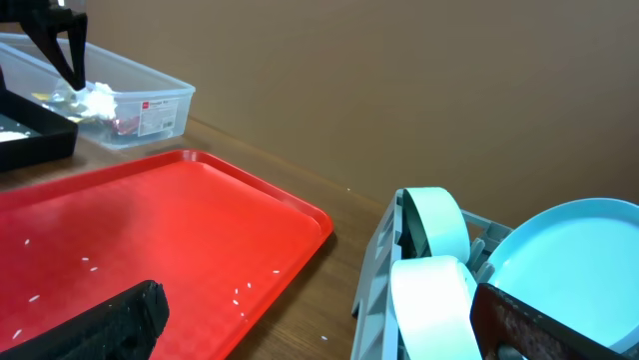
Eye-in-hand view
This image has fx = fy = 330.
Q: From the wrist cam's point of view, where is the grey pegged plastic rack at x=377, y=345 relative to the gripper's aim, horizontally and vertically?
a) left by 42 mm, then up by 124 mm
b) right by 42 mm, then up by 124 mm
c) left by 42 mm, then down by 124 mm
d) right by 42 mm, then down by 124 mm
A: d
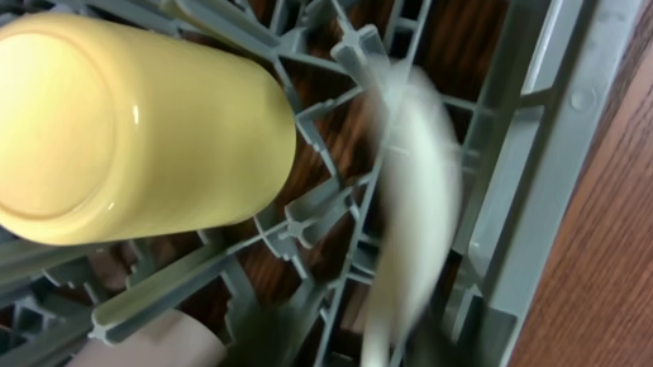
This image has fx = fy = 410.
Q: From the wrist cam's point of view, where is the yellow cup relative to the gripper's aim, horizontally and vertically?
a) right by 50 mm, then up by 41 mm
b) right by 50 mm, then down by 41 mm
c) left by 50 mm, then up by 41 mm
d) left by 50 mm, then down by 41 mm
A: c
